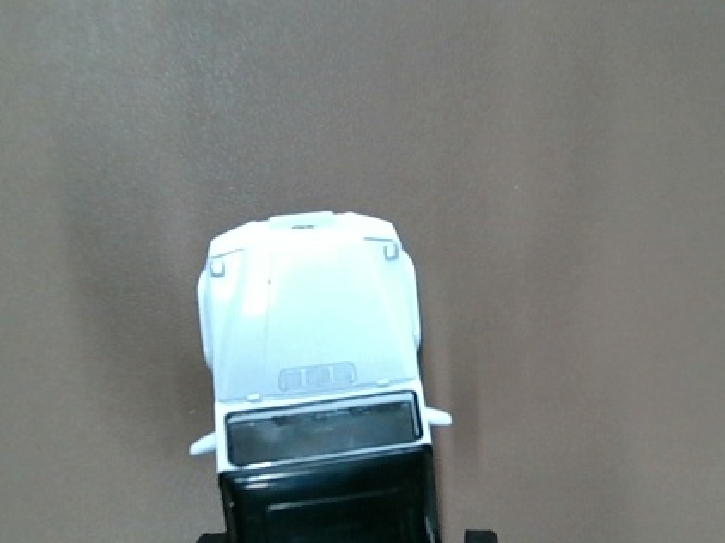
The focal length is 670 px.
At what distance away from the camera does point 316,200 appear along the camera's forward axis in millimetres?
179

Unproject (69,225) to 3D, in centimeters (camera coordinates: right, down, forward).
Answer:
(-7.4, -1.1, 17.3)

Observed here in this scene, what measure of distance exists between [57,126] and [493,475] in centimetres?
14.8

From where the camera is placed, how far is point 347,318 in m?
0.145

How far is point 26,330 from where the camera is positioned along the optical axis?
6.77 inches

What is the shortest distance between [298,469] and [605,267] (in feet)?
0.352

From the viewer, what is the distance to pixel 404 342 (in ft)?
0.480

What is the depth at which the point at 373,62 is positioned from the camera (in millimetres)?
180

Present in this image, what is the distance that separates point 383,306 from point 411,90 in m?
0.066

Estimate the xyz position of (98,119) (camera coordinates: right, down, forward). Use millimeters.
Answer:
(-66, -38, 173)

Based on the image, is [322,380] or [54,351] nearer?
[322,380]

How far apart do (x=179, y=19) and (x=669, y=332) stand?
0.521ft

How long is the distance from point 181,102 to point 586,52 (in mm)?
110

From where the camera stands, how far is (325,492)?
0.429 ft

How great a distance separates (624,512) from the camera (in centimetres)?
18.8

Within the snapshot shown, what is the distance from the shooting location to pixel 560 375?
18.6 cm

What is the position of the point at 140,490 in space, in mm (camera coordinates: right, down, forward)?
(-59, 58, 175)

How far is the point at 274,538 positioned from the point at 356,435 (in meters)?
0.026

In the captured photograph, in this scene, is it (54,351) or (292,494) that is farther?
(54,351)

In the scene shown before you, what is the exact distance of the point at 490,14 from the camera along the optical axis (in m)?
0.183

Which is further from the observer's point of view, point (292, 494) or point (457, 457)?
point (457, 457)
